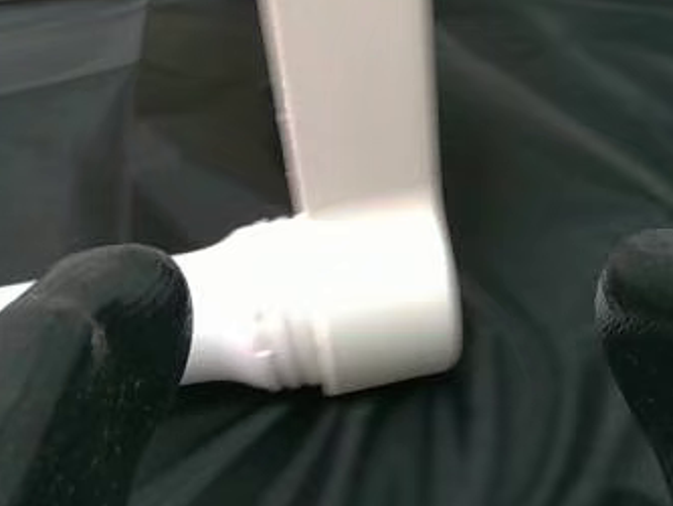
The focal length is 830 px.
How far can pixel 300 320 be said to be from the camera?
7.48 inches

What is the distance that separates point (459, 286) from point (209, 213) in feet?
0.306

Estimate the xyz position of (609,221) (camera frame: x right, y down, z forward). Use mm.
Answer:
(83, -10, 250)

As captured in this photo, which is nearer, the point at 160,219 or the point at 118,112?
the point at 160,219

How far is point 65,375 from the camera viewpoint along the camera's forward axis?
2.67 inches

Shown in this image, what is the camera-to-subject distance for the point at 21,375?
0.067m

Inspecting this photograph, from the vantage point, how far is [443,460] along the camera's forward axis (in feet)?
0.564

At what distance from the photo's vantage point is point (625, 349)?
94mm

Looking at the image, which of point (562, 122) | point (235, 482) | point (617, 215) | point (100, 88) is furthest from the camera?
point (100, 88)

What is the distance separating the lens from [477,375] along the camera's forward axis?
0.191 meters

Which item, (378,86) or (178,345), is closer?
(178,345)

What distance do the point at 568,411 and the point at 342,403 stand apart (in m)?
0.050

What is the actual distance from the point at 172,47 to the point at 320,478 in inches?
13.53

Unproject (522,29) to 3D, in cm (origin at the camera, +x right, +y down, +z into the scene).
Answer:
(10.1, -12.1, 43.9)

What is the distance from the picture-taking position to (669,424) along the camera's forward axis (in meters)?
0.085

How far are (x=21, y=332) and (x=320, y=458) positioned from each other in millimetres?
112

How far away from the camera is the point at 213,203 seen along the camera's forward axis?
10.99 inches

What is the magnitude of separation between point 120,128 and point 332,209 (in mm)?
186

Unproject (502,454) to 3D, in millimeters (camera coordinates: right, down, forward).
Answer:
(35, 42, 172)

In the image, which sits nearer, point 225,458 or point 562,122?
point 225,458

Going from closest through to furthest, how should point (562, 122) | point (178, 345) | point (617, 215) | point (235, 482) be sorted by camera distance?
1. point (178, 345)
2. point (235, 482)
3. point (617, 215)
4. point (562, 122)

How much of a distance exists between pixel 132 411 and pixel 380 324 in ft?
0.365

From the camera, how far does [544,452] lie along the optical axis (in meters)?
0.172
